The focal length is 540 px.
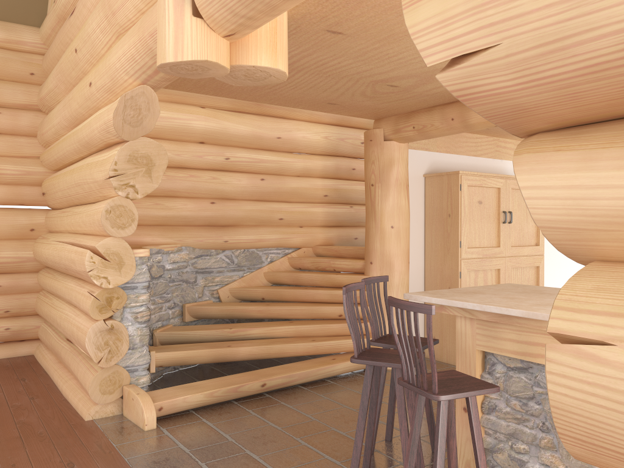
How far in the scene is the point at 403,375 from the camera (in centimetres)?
302

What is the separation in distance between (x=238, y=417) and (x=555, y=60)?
4.39 meters

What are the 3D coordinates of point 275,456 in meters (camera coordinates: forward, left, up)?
(4.04, 0.27, -1.66)

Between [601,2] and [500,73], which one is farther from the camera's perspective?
[500,73]

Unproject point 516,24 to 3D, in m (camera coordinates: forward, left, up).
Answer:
(1.17, -0.44, 0.45)

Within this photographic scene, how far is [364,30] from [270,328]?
364 centimetres

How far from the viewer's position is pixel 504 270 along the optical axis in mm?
7127

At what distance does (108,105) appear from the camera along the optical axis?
442cm

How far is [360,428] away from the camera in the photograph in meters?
3.54

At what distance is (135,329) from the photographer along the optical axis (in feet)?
16.5

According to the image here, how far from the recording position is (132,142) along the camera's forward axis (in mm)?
4466

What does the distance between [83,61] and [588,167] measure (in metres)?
5.09

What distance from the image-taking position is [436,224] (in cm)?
694

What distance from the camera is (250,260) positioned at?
7130 mm

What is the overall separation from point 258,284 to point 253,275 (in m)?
0.15

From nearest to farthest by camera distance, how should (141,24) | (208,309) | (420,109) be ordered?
1. (141,24)
2. (420,109)
3. (208,309)

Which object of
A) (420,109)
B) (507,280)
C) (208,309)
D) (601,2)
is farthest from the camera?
(507,280)

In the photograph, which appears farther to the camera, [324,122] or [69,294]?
[324,122]

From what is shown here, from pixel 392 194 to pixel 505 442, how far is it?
12.1 feet

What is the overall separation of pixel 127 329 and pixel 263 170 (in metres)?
2.96

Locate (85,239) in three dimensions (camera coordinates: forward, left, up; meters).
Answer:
(5.19, 2.17, -0.05)

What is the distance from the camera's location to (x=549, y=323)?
114 cm

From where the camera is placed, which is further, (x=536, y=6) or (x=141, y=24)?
(x=141, y=24)
